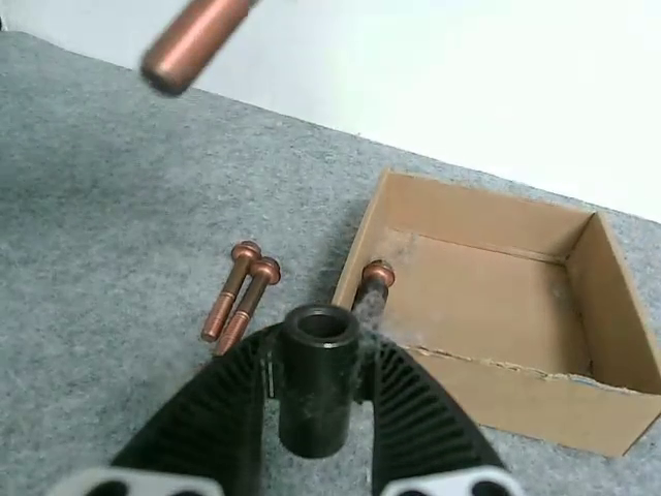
**What's the distance from my viewpoint to the spot at pixel (356, 215)? Report lengths in cm. Digits only.**
37.7

**What's the distance from my viewpoint to the black sleeve at (319, 363)? Report lengths in cm. Digits only.**
10.6

**What's the distance from my viewpoint to the spot at pixel (89, 216)? Report lengths in cm. Digits only.**
33.5

